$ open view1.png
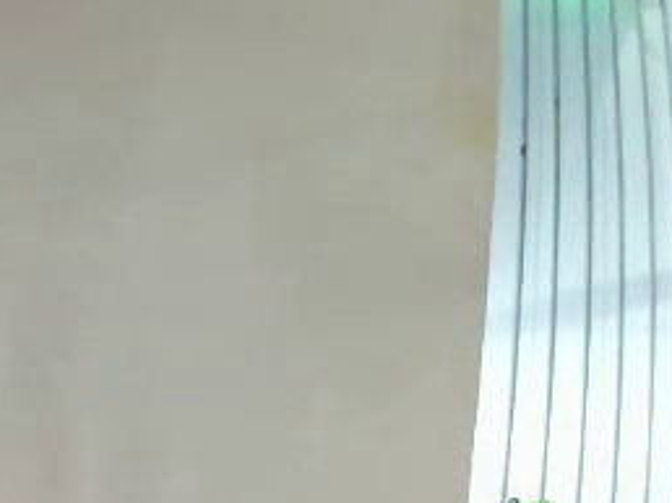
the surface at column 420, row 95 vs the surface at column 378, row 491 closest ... the surface at column 378, row 491
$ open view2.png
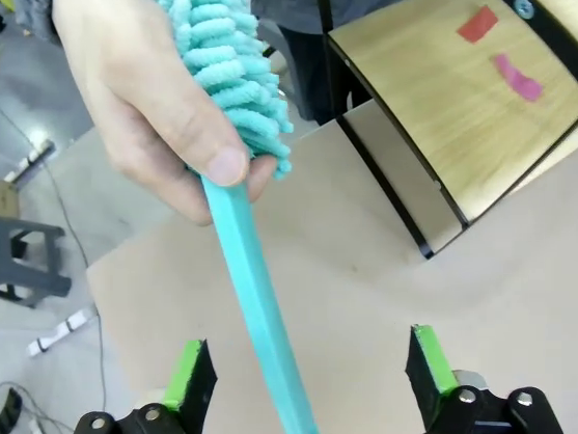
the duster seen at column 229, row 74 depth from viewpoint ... 5 inches
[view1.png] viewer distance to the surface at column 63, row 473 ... 18 inches
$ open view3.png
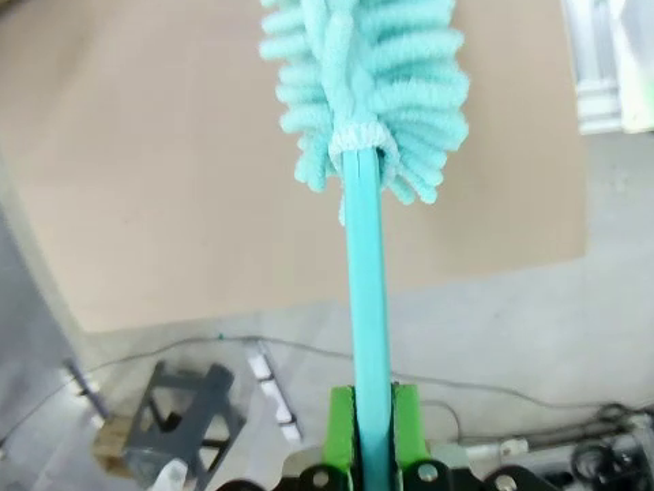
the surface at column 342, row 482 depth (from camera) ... 4 inches
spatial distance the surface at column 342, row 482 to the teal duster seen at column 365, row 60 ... 4 inches
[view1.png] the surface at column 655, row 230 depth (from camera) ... 31 inches
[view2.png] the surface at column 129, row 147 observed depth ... 5 inches
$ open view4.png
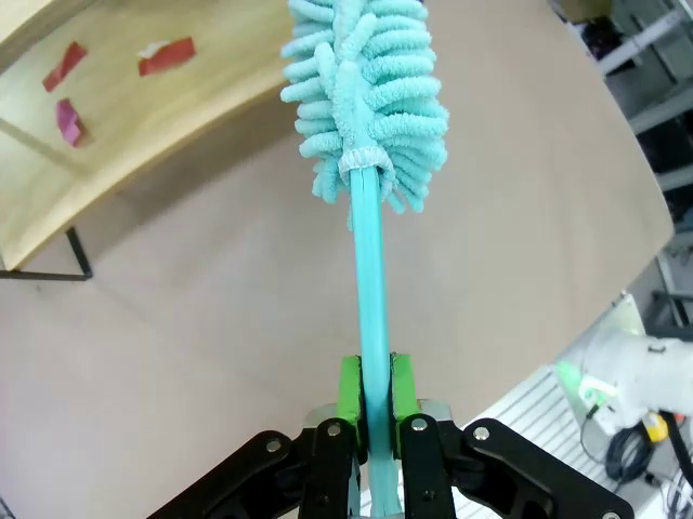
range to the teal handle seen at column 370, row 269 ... 5 inches
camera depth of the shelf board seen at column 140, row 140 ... 10 inches
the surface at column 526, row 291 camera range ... 19 inches
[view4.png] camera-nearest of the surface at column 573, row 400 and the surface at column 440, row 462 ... the surface at column 440, row 462
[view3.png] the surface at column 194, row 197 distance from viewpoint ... 19 inches
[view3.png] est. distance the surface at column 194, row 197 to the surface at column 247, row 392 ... 58 inches
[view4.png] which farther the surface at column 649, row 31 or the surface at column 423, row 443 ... the surface at column 649, row 31
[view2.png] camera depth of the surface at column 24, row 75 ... 78 inches
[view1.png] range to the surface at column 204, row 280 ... 21 inches
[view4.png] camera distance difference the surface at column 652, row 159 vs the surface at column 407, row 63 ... 47 inches
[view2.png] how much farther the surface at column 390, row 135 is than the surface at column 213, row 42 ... 12 inches
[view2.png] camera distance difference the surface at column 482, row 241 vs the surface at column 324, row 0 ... 5 inches
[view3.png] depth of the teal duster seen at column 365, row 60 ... 5 inches
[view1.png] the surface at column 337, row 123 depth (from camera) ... 23 inches
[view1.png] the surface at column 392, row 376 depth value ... 21 inches
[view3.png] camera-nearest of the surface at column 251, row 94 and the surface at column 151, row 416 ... the surface at column 251, row 94
